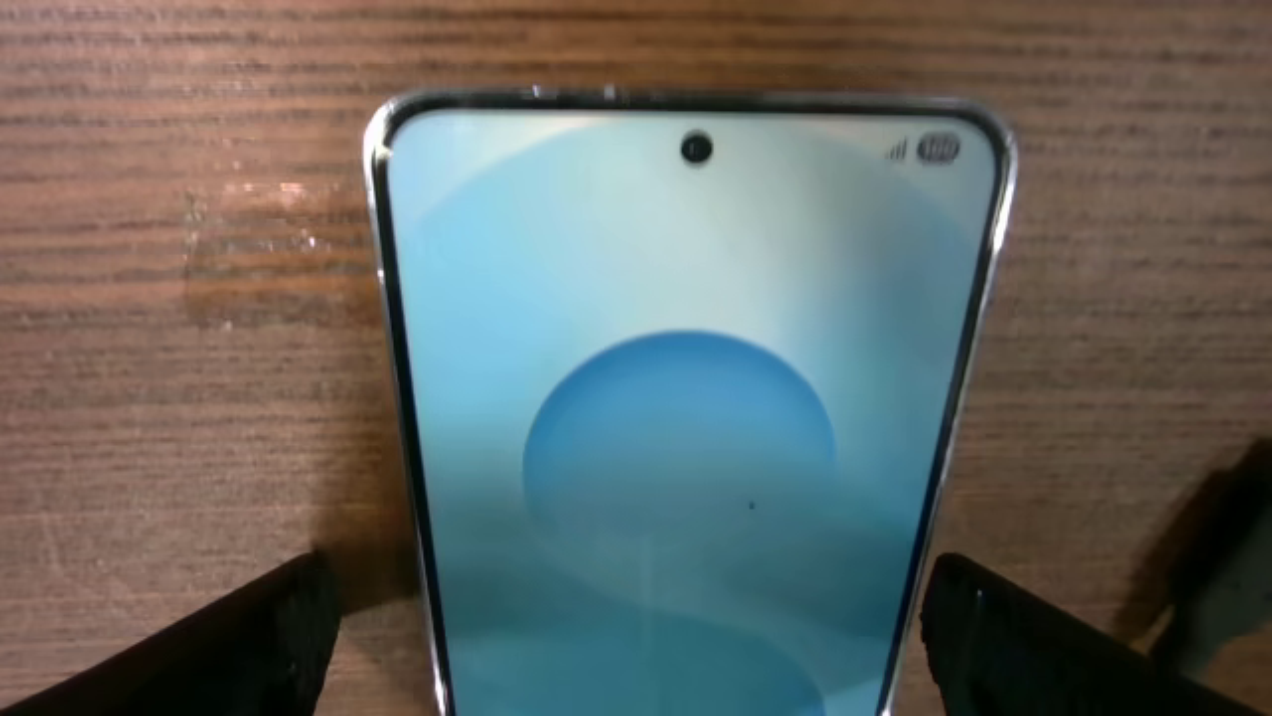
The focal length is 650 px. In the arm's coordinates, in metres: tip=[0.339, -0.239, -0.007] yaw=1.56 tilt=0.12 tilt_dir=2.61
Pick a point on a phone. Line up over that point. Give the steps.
Phone: pixel (686, 267)
Going straight down, the gripper lands at: (631, 588)
Error right in the image ≈ 0.005 m
Error up in the image ≈ 0.049 m
Image right, in the arm's axes = (cos(yaw), sin(yaw)) = (cos(1.56), sin(1.56)) = (0.011, 1.000)
Image up, in the arm's axes = (-sin(yaw), cos(yaw)) = (-1.000, 0.011)
Move = error right × image right + error up × image up = 0.005 × (0.011, 1.000) + 0.049 × (-1.000, 0.011) = (-0.049, 0.006) m
Target = tip + move = (0.339, -0.239) + (-0.049, 0.006) = (0.290, -0.233) m
Distance to move = √((-0.049)² + 0.006²) = 0.049 m
Lined up before the move (within 0.02 m)? 0.049 ≥ 0.02, so no
